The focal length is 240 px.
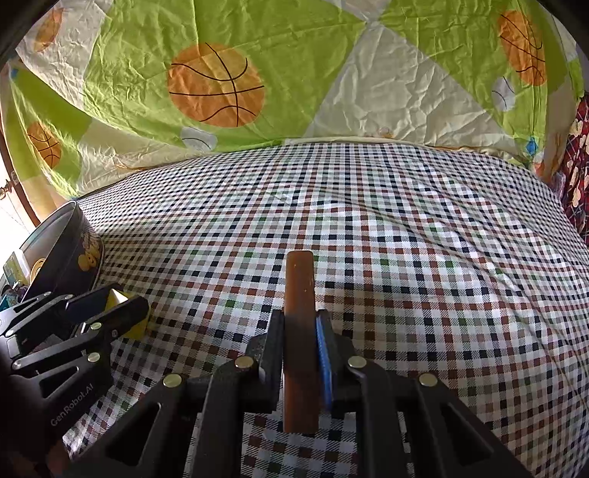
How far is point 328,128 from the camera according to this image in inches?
13.46

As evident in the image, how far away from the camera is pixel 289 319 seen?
0.107 metres

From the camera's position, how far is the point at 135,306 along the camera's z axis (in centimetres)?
12.4

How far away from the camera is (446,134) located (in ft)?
0.997

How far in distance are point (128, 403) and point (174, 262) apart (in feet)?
0.433

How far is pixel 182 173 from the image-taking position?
352 millimetres

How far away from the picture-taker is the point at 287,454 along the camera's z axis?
0.264ft

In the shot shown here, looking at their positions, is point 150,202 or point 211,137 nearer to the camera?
point 150,202

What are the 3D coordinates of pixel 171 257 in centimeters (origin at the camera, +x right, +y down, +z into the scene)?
(-11.7, 1.6, 20.2)

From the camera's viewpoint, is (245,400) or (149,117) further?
(149,117)

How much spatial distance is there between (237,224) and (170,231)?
81mm

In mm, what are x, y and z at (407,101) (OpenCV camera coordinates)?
(171, -214, 285)

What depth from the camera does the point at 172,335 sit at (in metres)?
0.140

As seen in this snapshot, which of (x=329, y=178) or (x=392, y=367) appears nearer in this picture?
(x=392, y=367)

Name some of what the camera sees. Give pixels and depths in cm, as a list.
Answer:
- brown stick [299,318]: 10.7 cm

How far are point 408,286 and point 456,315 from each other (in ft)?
0.139

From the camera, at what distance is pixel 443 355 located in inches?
4.27

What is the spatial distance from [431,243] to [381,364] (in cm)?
11.4
